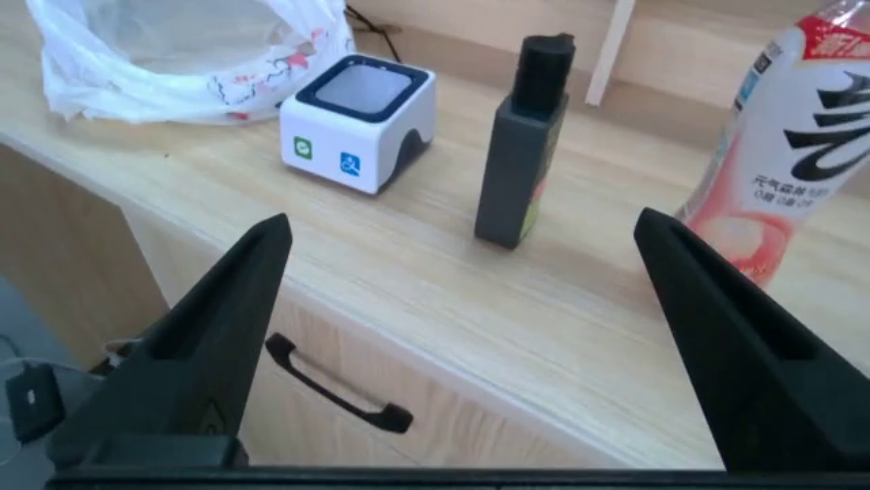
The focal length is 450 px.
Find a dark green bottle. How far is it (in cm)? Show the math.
Pixel: (524, 147)
Opposite edges: (497, 245), (549, 36)
Size in the image = sqrt((549 - 497)**2 + (245 - 36)**2) = 215 px
Physical size ~ 14.3 cm
Distance = focal length * physical size / size in the image = 450 * 14.3 / 215 = 29.9 cm
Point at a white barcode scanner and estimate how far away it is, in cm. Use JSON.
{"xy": [359, 121], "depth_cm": 33.8}
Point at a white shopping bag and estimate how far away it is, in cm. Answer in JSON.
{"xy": [178, 55], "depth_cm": 55.3}
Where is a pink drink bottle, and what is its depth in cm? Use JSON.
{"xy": [779, 129], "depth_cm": 20.8}
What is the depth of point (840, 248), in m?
0.351
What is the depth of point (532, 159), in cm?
27.5
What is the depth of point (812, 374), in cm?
7.1
